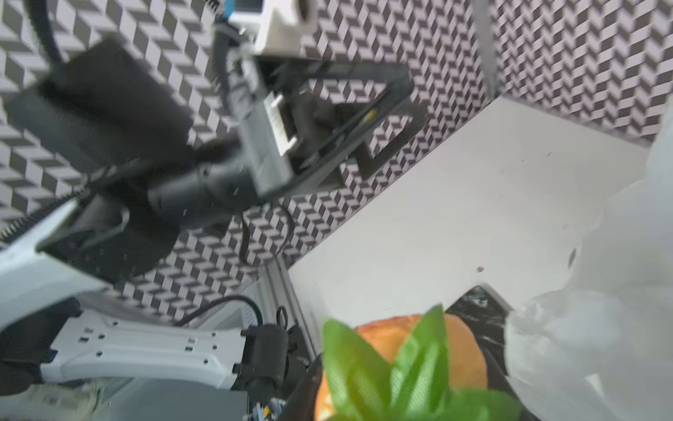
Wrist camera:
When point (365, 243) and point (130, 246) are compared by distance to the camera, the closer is point (130, 246).
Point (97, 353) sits 39 cm from the camera.
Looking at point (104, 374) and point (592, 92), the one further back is point (592, 92).
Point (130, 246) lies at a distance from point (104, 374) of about 25 cm.
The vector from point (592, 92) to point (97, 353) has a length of 83 cm.
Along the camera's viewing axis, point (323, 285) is 63 cm out.
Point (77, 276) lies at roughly 25 cm from the camera.
